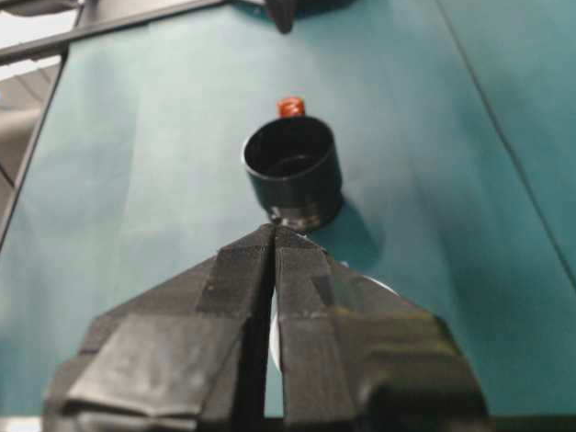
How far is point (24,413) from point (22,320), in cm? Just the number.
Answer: 9.0
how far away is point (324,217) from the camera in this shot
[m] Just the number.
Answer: 0.445
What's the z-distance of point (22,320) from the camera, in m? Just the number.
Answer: 0.474
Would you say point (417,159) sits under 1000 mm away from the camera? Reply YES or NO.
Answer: YES.
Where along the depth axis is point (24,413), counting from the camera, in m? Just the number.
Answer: 0.410
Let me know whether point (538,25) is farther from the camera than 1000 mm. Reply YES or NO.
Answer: NO.
